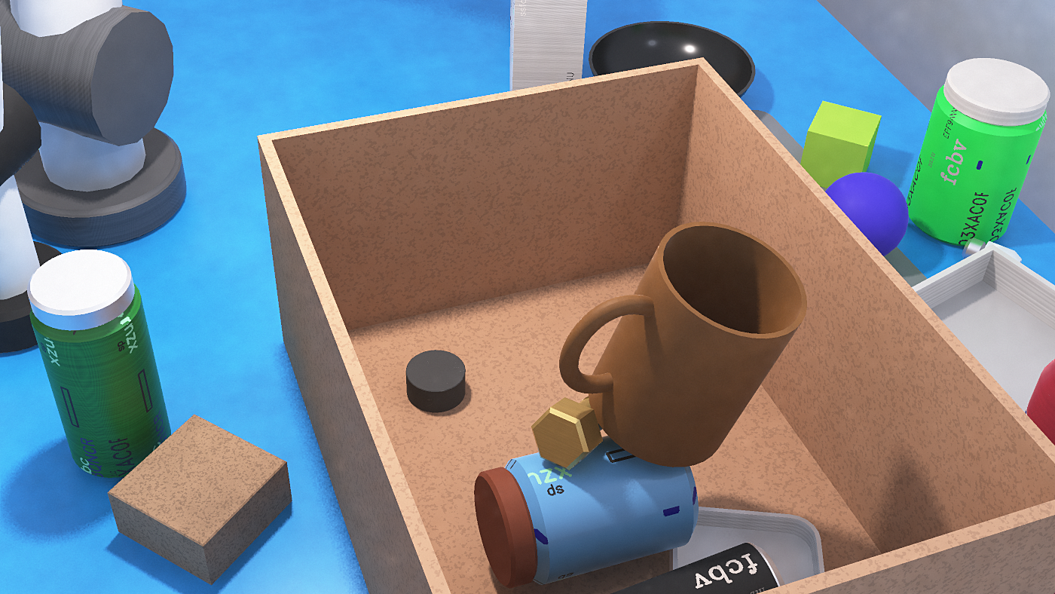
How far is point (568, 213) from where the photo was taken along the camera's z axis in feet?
2.903

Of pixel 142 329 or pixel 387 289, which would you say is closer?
pixel 142 329

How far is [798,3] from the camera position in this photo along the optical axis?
1.264m

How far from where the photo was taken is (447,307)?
90.0 cm

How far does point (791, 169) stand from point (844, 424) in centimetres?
15.6

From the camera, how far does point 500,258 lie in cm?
88.9

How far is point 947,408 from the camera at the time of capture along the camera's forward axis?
65.7 centimetres

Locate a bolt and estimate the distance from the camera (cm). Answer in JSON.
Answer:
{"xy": [567, 433], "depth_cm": 66.8}

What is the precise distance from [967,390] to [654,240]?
0.334m

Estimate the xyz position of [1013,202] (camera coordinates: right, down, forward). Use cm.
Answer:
(36.9, -7.2, 96.1)

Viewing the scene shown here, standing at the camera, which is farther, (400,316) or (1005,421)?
(400,316)

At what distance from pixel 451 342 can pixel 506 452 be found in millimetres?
107

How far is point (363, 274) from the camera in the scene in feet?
2.797

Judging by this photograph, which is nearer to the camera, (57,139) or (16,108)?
(16,108)

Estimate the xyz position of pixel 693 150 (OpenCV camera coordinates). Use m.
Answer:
(0.115, -0.101, 0.876)

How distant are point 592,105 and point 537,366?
0.586ft

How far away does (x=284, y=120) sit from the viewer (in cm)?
107.9

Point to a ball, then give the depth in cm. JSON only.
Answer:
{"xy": [873, 207], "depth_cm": 91.5}

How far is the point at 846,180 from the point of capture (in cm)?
93.3
